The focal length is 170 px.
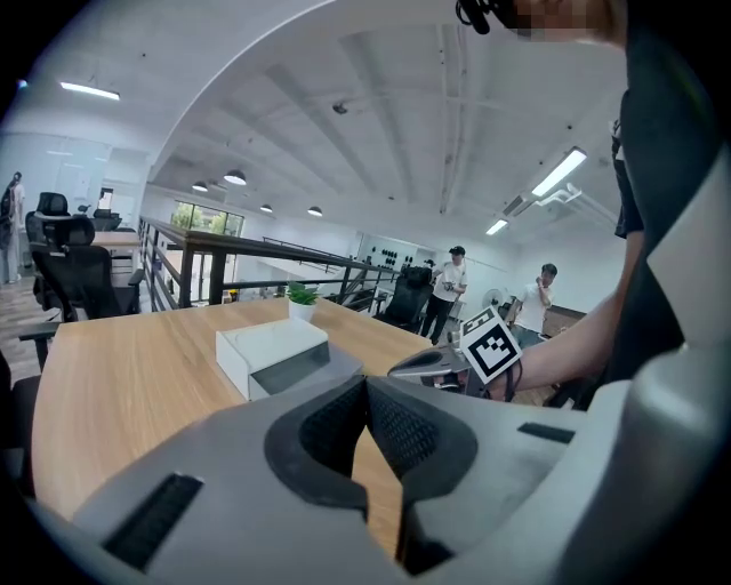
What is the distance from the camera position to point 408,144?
111.35 inches

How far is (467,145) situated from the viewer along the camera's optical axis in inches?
83.91

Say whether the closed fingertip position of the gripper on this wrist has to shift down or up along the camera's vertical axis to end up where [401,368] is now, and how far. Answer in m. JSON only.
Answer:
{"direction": "down", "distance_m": 0.070}

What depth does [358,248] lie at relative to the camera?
5821 mm

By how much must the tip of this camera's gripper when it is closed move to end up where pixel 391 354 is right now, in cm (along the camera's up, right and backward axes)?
(-18.0, 8.8, -52.2)

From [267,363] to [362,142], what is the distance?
4460 mm

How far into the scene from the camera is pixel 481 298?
5.076 metres

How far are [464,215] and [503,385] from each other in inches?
245.07

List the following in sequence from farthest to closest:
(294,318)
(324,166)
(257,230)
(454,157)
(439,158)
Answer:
(257,230) → (324,166) → (439,158) → (454,157) → (294,318)

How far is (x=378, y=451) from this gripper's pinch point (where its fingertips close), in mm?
267

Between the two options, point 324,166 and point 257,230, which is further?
point 257,230

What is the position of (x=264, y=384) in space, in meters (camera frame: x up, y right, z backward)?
(-0.183, -0.204, -0.294)

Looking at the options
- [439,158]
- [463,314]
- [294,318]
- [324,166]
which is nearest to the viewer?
[294,318]

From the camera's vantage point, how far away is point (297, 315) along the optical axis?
61.4cm

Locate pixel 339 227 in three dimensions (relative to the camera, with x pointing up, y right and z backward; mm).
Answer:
(2327, -927, -5845)

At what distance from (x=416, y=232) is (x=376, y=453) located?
19.655 feet

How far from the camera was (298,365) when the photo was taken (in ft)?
1.251

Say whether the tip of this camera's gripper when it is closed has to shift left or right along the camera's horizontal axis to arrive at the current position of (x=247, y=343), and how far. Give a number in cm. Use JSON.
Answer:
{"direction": "left", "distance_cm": 26.8}

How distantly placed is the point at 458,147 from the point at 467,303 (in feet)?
14.659

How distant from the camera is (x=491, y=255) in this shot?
4.961 meters

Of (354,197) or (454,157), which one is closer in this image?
(454,157)

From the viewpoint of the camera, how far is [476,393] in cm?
19.6

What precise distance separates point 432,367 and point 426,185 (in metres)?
5.159

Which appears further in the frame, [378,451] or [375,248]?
[375,248]

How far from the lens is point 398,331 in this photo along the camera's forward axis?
89.6 centimetres

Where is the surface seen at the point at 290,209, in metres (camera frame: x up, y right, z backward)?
(3.214, -2.876, -5.915)

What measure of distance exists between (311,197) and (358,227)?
86.94 inches
